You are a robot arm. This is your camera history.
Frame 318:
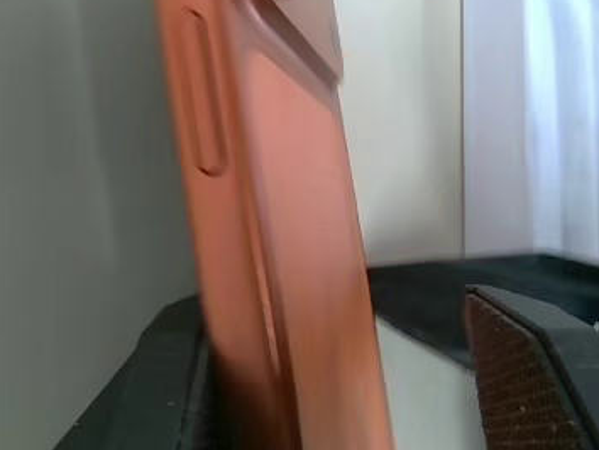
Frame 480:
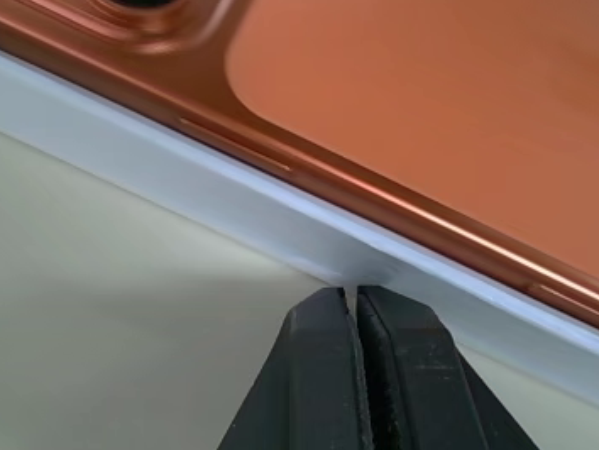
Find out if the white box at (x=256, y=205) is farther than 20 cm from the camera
Nope
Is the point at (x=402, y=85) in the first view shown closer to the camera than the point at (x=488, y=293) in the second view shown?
Nope
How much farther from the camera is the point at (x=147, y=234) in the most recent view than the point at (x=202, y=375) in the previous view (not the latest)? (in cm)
3.2
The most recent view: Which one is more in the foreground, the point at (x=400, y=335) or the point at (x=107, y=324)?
point at (x=400, y=335)
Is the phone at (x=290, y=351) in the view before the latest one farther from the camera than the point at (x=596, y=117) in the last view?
Nope
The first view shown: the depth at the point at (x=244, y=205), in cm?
7.4
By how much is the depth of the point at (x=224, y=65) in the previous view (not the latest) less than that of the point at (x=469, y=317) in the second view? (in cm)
2.4
